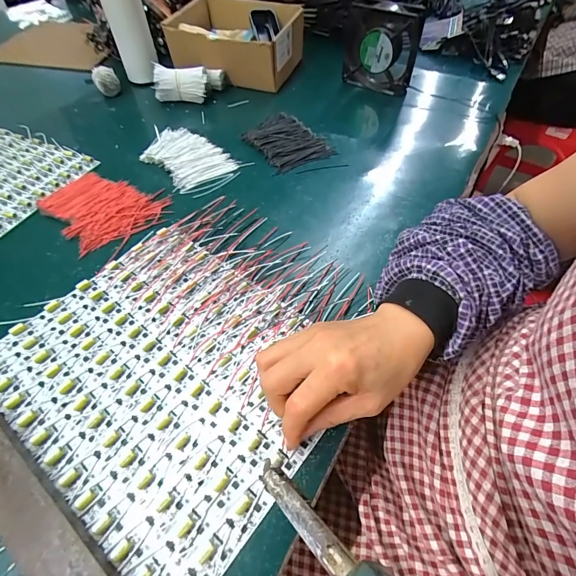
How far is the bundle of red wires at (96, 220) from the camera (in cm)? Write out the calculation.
Edges: (37, 207), (170, 199)
Actual size ≈ 17.6 cm
Size in the image = √((170 − 37)² + (207 − 199)²) = 133 px
Focal length ≈ 340 px
Distance = focal length × actual size ÷ size in the image = 340 × 17.6 ÷ 133 = 45.0 cm
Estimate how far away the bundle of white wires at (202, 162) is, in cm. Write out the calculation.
Edges: (139, 156), (252, 163)
Actual size ≈ 17.2 cm
Size in the image = √((252 − 139)² + (163 − 156)²) = 113 px
Distance = focal length × actual size ÷ size in the image = 340 × 17.2 ÷ 113 = 51.8 cm
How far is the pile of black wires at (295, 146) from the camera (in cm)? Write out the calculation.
Edges: (243, 135), (335, 153)
Actual size ≈ 14.7 cm
Size in the image = √((335 − 243)² + (153 − 135)²) = 94 px
Distance = focal length × actual size ÷ size in the image = 340 × 14.7 ÷ 94 = 53.2 cm
